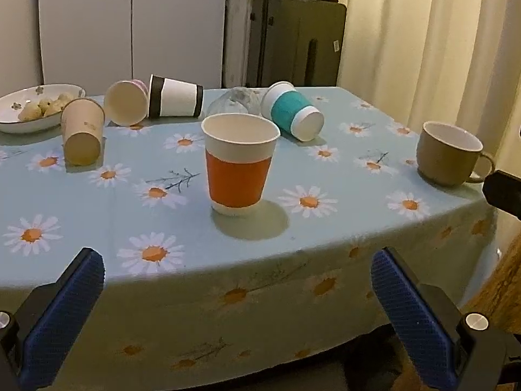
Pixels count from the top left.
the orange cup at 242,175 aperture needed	6.3 cm
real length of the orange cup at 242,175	10.2 cm
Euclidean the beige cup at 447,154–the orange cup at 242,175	28.7 cm
